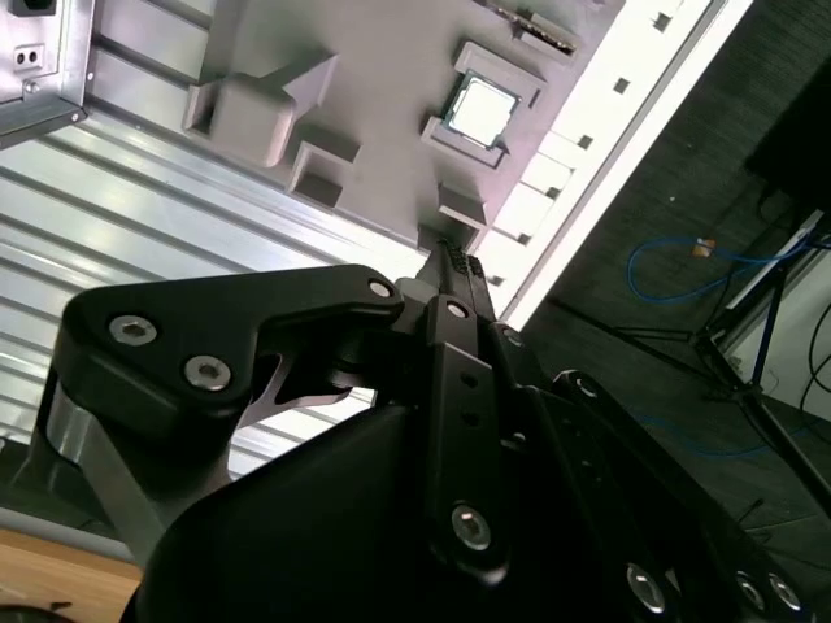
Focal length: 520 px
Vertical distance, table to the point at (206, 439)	0.301 m.
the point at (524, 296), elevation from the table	0.000 m.
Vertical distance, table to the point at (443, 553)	0.315 m.
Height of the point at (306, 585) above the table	0.320 m.
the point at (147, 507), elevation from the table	0.310 m.
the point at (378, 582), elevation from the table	0.318 m.
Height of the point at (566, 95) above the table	0.000 m.
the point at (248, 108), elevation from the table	0.141 m.
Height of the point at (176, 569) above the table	0.322 m.
